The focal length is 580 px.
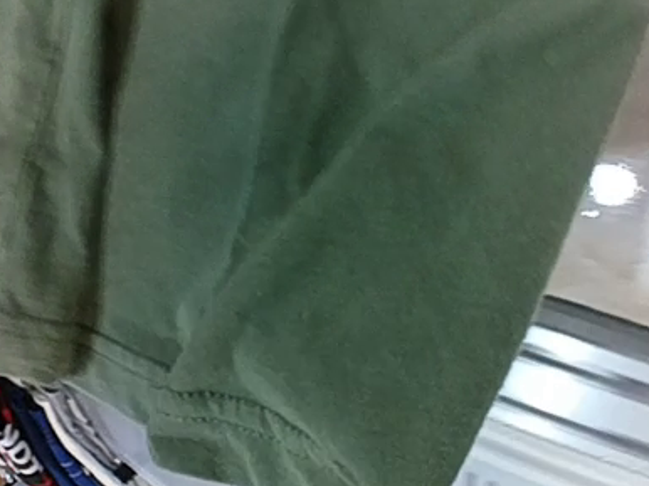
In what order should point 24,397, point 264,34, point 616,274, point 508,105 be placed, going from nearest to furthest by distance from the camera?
point 508,105 → point 616,274 → point 264,34 → point 24,397

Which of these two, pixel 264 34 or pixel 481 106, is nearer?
pixel 481 106

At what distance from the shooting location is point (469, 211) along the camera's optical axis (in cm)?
12.6

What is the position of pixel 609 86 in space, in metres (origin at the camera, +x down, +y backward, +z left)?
(-0.034, -0.110, -0.061)

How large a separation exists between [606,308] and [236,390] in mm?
113

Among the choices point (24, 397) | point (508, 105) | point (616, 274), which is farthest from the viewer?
point (24, 397)

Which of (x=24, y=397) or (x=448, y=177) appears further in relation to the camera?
(x=24, y=397)

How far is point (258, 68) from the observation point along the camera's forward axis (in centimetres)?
18.2

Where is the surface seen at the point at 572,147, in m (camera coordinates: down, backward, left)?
(-0.021, -0.114, -0.053)

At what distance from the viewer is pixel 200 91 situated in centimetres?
19.5

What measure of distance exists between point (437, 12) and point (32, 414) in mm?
735

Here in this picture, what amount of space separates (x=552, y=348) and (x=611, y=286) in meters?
0.036

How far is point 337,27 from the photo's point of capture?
158 millimetres

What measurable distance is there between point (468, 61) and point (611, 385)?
0.122 meters

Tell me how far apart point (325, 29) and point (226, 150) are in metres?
0.059

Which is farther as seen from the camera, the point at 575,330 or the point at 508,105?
the point at 575,330

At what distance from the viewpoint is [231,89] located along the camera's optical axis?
0.190 meters

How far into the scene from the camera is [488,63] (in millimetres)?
125

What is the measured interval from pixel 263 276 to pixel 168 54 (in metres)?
0.094

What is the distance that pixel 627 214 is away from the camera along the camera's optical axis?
143 mm

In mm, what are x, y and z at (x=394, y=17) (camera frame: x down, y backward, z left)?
(-60, -144, -18)

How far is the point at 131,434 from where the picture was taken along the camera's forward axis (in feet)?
2.010

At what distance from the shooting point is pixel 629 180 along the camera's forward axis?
0.453ft
